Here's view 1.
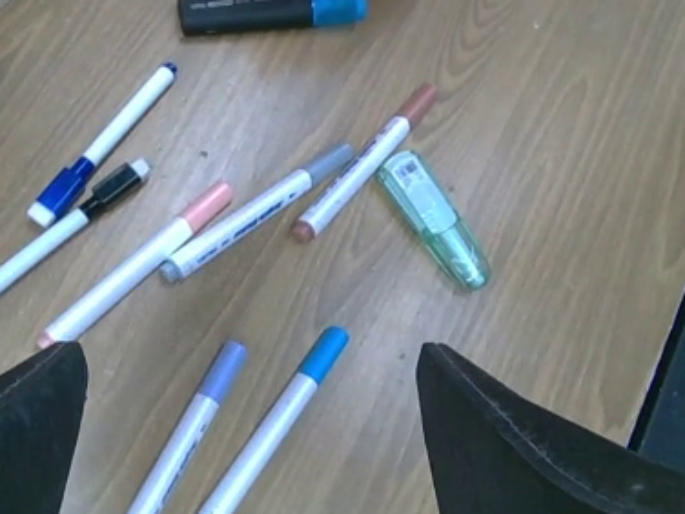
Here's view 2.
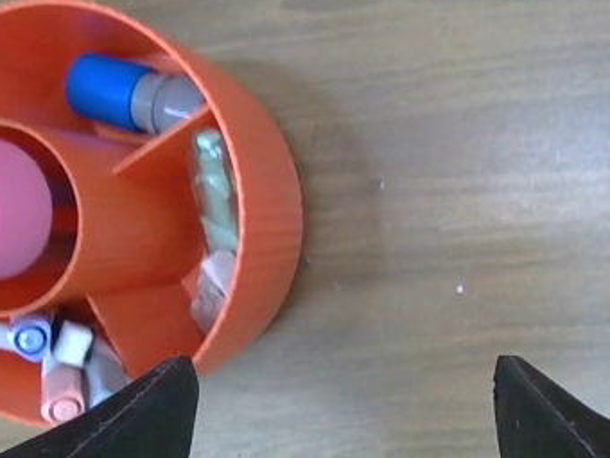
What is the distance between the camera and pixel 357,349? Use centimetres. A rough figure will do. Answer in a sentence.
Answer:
Its depth is about 32 centimeters.
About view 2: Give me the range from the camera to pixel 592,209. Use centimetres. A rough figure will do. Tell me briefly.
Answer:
29 centimeters from the camera.
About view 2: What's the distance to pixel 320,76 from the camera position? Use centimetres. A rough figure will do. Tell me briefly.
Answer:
32 centimeters or so.
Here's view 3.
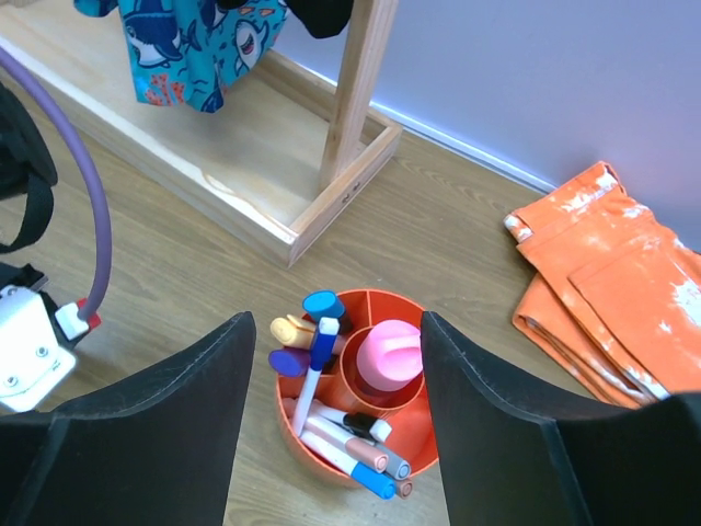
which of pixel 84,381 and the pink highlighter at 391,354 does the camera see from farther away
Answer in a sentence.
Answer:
Pixel 84,381 is further away.
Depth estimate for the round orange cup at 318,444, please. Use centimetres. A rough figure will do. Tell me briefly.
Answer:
About 31 centimeters.
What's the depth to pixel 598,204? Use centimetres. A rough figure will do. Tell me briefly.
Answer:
About 56 centimeters from the camera.
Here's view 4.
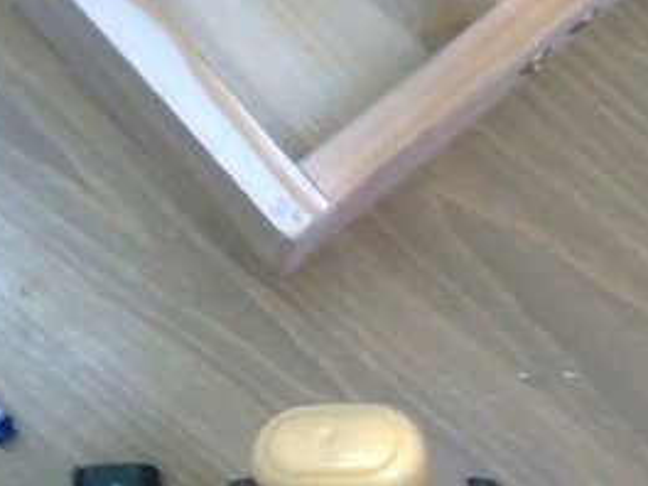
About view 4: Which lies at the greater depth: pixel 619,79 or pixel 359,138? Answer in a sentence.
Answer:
Pixel 619,79 is further away.
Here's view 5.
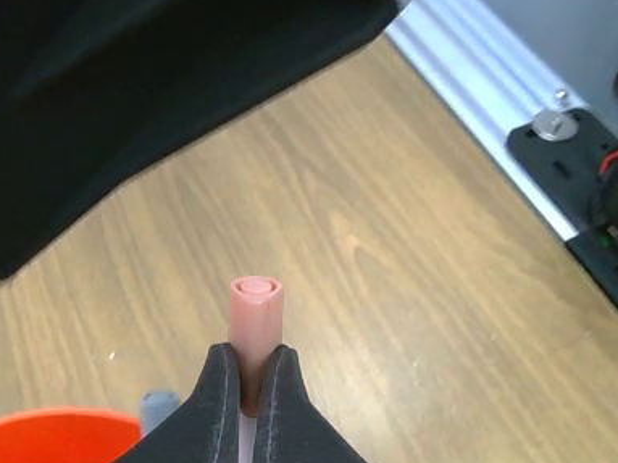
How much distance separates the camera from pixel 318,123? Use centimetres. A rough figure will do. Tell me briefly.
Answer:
Roughly 45 centimeters from the viewpoint.
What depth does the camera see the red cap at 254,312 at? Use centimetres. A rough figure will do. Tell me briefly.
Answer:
About 13 centimeters from the camera.
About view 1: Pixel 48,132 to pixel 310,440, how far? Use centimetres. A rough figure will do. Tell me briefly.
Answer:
About 21 centimeters, straight-line.
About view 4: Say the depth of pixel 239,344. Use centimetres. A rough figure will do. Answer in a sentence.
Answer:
I'd say 30 centimeters.
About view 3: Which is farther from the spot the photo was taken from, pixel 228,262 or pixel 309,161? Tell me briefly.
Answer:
Looks like pixel 309,161.
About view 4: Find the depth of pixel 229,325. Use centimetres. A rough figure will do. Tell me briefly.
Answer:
About 30 centimeters from the camera.
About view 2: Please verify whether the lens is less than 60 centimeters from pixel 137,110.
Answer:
yes
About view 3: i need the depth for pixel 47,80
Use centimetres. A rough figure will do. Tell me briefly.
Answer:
Maybe 47 centimeters.
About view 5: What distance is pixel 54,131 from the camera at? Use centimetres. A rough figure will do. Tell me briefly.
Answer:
Somewhere near 9 centimeters.
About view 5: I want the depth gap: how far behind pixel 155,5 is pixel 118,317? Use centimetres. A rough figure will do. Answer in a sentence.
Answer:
The gap is 27 centimeters.
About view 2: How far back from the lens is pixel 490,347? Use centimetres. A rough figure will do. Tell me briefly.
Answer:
Around 30 centimeters.
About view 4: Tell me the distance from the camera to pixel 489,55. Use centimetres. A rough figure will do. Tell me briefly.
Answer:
Around 28 centimeters.
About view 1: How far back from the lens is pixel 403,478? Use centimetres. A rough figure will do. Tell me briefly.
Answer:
Estimated at 37 centimeters.
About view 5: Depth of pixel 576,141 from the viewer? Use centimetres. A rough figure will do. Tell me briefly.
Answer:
44 centimeters from the camera.
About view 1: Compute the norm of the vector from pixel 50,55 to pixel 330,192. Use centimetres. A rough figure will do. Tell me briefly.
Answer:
Best guess: 17 centimeters.
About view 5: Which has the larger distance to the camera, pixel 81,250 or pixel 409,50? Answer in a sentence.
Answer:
Pixel 409,50 is the farther one.
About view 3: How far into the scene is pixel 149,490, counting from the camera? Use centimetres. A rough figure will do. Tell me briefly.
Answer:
7 centimeters, roughly.
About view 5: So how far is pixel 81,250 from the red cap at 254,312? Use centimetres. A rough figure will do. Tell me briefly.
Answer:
Looks like 27 centimeters.
